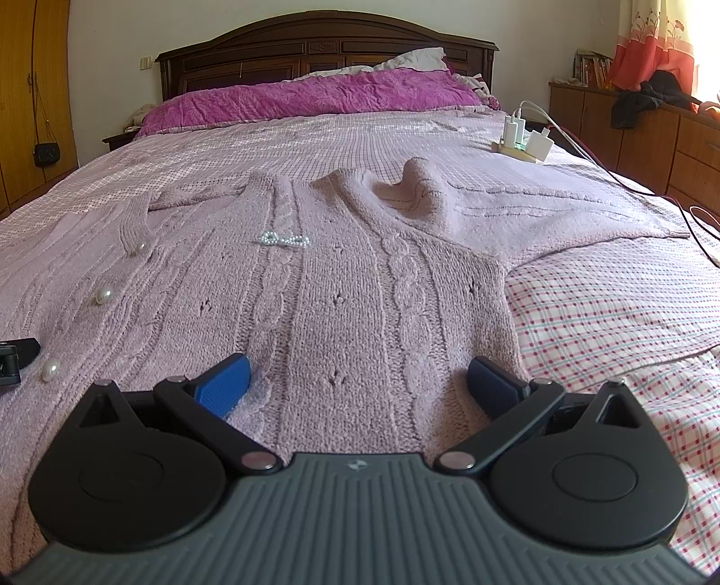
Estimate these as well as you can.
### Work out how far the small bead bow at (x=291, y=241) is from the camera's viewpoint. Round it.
Close to 0.22 meters.

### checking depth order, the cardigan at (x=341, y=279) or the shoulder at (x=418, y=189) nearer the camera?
The cardigan is nearer.

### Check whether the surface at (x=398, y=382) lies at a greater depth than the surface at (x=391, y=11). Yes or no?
no

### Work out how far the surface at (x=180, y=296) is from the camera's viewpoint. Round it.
0.16 meters.

